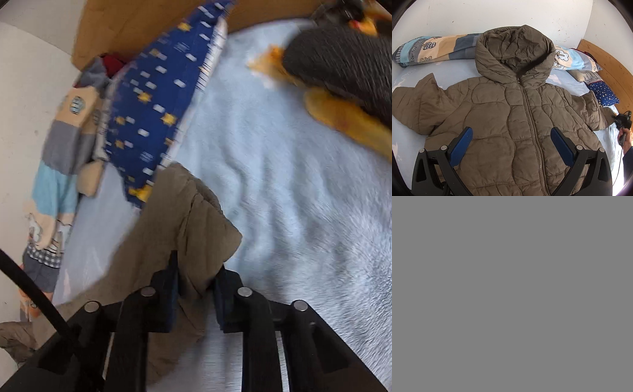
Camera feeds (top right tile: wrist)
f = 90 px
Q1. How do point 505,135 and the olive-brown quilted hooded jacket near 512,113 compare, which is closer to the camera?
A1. point 505,135

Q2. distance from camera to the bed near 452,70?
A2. about 37.4 centimetres

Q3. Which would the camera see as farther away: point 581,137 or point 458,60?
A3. point 458,60

